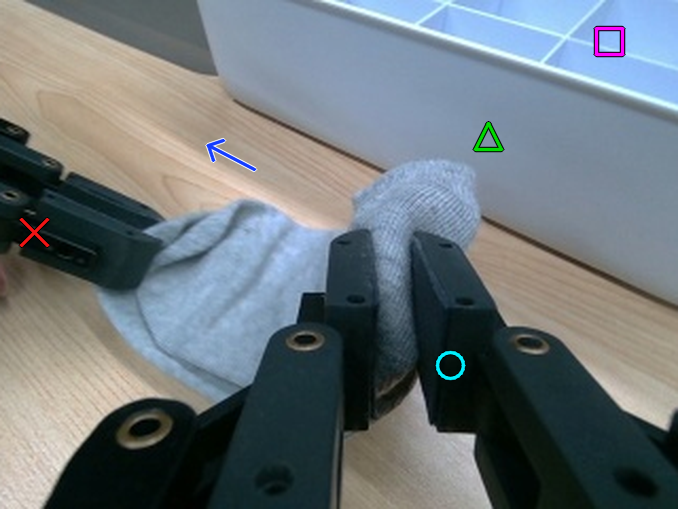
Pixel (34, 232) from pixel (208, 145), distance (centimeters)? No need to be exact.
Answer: 11 centimetres
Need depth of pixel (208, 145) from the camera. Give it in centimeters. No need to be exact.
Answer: 25 centimetres
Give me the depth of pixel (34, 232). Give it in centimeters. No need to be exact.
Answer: 15 centimetres
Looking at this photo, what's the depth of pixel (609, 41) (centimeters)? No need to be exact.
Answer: 27 centimetres
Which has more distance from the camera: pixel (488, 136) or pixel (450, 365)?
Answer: pixel (488, 136)
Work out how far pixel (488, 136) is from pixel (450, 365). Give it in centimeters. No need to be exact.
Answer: 12 centimetres
